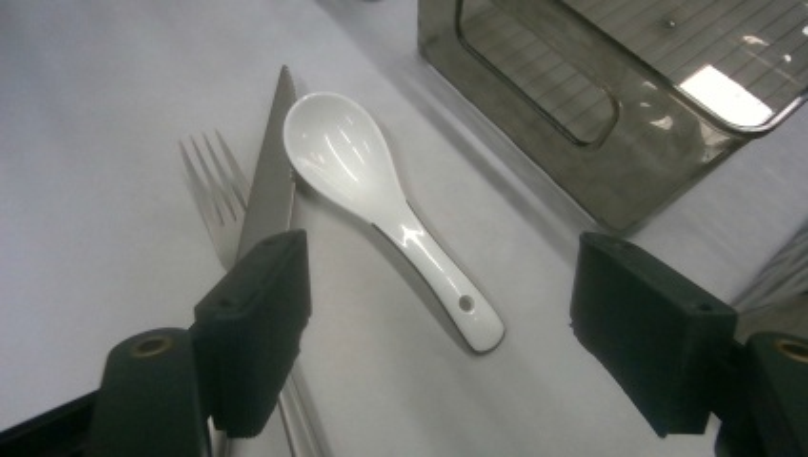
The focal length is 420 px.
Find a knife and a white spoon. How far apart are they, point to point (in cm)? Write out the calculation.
Knife: at (267, 218), depth ≈ 17.6 cm
White spoon: at (338, 153), depth ≈ 18.9 cm
Difference across the image ≈ 4.1 cm
Depth difference = 18.9 − 17.6 = 1.3 cm
Total distance = √(difference across the image² + depth difference²) = √(4.1² + 1.3²) = 4.3 cm
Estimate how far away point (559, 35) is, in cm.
14.1
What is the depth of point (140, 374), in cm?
5.7
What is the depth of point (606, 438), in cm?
14.9
